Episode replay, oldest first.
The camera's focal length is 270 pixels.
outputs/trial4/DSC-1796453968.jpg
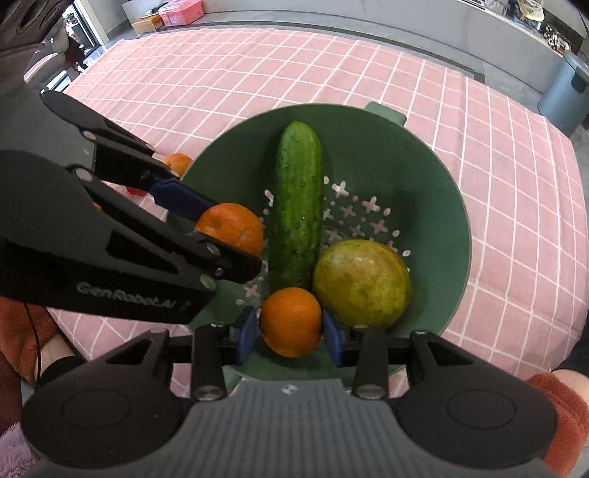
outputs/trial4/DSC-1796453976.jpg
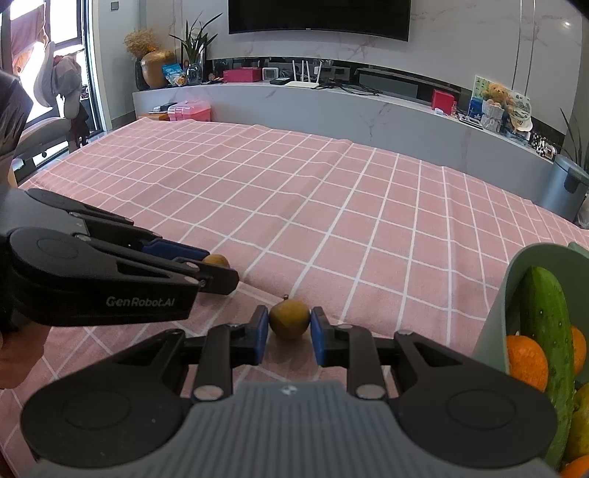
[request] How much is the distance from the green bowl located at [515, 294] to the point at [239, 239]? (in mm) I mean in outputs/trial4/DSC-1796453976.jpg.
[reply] Straight line: 219 mm.
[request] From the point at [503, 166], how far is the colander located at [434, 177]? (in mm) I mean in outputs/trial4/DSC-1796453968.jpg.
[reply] I get 183 mm.
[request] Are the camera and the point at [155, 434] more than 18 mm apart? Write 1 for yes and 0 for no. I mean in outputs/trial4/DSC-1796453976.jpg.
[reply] 1
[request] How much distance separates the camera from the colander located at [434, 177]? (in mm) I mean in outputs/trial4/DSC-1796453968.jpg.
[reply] Somewhere near 168 mm.
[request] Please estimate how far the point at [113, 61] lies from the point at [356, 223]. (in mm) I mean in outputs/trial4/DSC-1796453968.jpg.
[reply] The distance is about 723 mm.
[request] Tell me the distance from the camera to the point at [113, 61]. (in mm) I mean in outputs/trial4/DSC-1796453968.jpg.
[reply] About 468 mm from the camera.
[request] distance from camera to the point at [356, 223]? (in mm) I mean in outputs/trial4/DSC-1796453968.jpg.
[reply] 237 mm or so.
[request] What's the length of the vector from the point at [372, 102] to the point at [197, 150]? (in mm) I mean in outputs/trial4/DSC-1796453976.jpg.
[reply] That's roughly 1260 mm.
